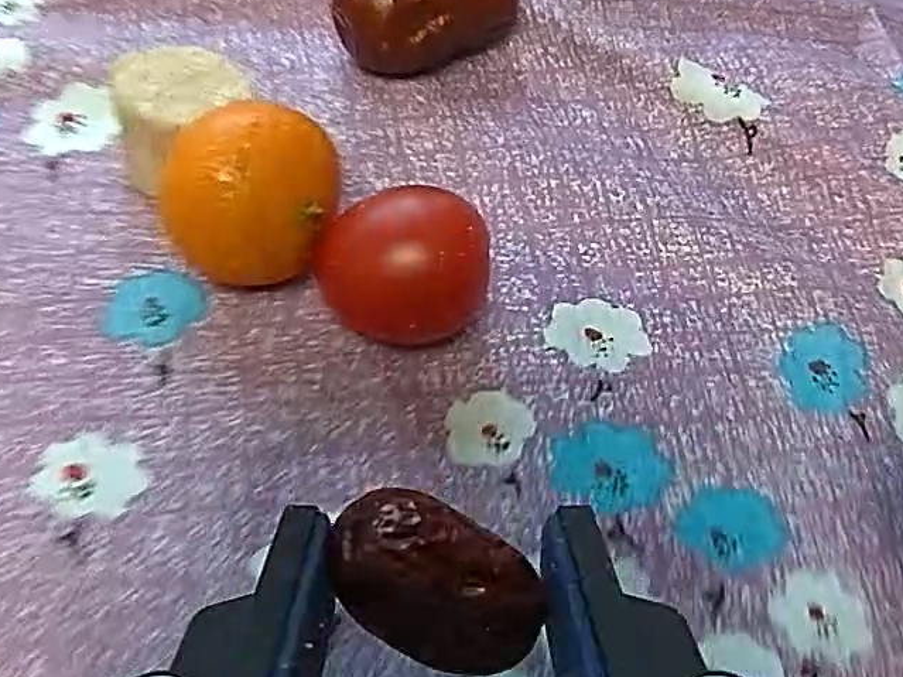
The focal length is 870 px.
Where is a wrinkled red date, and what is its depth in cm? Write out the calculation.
Location: (434, 583)
Opposite edges: (335, 523), (533, 645)
Size in the image = sqrt((533 - 335)^2 + (645 - 523)^2) = 233 px
True size: about 3.1 cm
Distance from the camera = focal length * true size / size in the image = 870 * 3.1 / 233 = 11.6 cm
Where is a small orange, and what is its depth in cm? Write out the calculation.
Location: (246, 194)
Opposite edges: (207, 275), (286, 108)
Size in the image = sqrt((286 - 207)^2 + (275 - 108)^2) = 185 px
True size: about 3.5 cm
Distance from the camera = focal length * true size / size in the image = 870 * 3.5 / 185 = 16.5 cm
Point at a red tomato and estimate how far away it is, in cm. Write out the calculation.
Location: (403, 265)
Opposite edges: (313, 265), (489, 265)
Size in the image = 489 - 313 = 176 px
True size: about 3.3 cm
Distance from the camera = focal length * true size / size in the image = 870 * 3.3 / 176 = 16.3 cm
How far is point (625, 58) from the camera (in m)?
0.22
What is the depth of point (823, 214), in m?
0.20
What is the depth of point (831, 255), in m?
0.20
